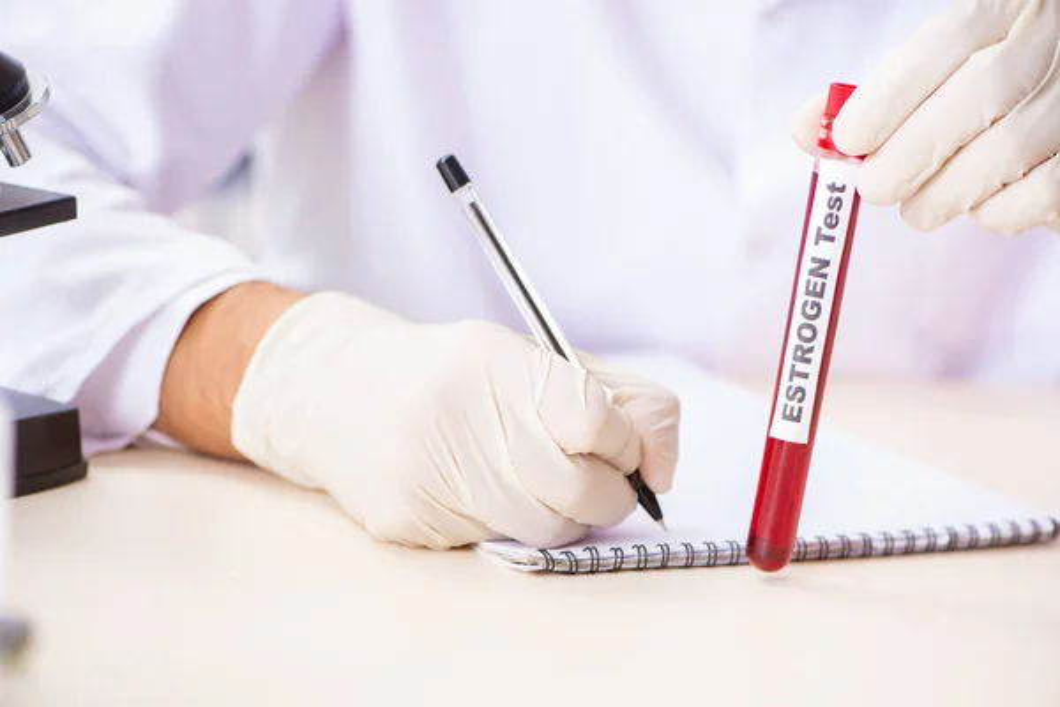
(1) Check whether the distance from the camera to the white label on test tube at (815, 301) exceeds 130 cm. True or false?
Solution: False.
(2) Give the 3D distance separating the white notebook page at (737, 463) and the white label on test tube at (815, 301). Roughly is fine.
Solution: 13 cm.
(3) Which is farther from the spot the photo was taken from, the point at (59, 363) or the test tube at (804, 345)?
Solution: The point at (59, 363).
